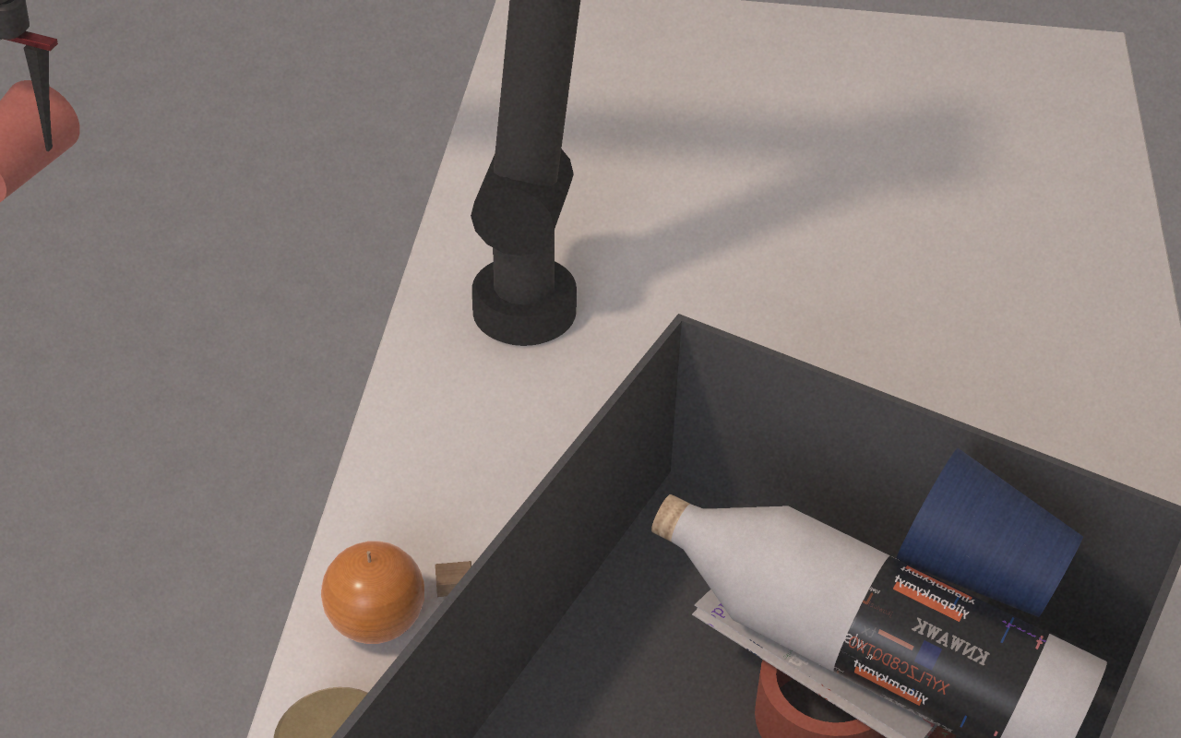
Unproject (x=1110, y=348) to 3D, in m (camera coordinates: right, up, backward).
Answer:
(0.471, 0.019, -1.490)

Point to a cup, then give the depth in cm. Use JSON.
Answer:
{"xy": [989, 538], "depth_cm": 108.7}

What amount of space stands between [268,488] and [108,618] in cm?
32.0

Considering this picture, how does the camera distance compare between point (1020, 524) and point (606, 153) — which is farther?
point (606, 153)

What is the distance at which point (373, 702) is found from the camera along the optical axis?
994mm

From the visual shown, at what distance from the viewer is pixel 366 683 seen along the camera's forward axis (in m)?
1.208

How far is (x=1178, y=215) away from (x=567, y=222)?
73.78 inches

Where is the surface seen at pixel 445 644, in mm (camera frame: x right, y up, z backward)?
(-94, -178, -1062)

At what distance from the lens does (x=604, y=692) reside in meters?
1.202

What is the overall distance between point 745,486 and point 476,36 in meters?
2.355

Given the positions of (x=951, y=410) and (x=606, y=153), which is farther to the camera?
(x=606, y=153)

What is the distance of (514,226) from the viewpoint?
139.1cm

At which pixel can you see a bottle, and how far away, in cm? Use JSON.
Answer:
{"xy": [885, 623], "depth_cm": 107.5}

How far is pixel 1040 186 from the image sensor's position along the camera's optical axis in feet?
5.466

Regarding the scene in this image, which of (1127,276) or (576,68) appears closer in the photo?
(1127,276)

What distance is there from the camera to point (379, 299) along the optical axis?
2.882 m

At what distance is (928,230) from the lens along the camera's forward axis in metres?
1.611

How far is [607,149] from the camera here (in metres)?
1.699

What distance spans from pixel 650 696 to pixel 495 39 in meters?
0.904
